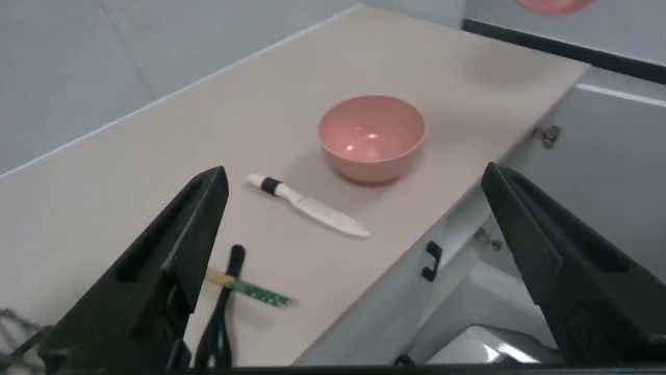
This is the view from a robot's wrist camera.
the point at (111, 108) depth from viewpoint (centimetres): 65
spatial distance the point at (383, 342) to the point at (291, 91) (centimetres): 53
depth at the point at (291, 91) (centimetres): 70
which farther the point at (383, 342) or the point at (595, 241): point at (383, 342)
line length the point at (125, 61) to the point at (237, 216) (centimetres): 40
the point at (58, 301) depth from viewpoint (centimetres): 41
